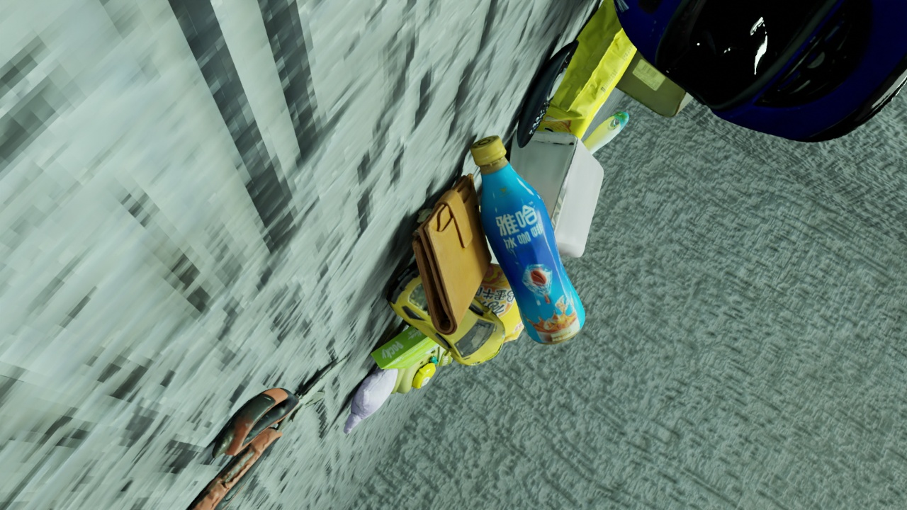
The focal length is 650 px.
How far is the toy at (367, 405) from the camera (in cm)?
86.7
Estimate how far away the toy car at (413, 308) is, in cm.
67.0
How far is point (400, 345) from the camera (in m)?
0.84
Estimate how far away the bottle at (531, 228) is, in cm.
64.0
